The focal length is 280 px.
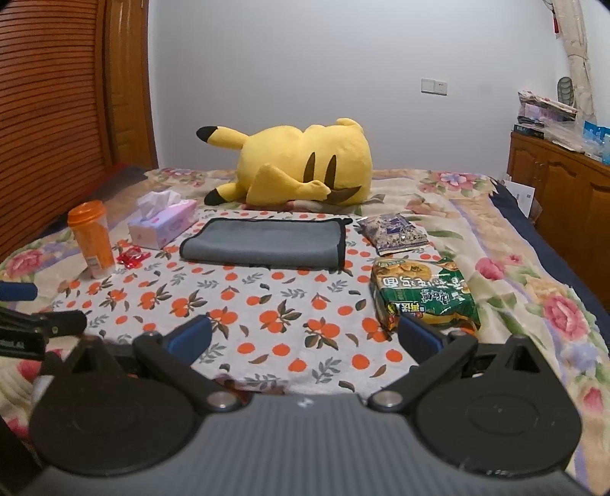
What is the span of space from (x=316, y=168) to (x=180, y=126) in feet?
5.327

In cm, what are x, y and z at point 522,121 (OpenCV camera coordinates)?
(142.4, -85.2, 131.0)

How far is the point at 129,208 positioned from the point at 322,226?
0.624 metres

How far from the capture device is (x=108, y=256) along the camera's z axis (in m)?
0.449

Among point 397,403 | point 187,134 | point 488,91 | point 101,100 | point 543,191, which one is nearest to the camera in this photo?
point 397,403

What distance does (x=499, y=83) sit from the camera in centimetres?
130.1

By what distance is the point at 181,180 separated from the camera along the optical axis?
102.7 centimetres

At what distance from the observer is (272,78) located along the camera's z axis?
1.589 m

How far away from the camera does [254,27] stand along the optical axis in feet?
4.633

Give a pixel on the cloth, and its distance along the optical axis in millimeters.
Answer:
(267,324), 364 millimeters

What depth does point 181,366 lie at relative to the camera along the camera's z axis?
0.068 metres

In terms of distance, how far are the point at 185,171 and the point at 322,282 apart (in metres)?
0.961

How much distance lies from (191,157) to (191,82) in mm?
580

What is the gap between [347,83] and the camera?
1.539 meters

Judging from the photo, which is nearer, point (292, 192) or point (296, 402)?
point (296, 402)

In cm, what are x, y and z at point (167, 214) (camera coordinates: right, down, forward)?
(-30.7, -7.9, 56.6)

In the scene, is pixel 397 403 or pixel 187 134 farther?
pixel 187 134

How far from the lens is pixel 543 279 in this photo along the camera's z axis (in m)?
0.451
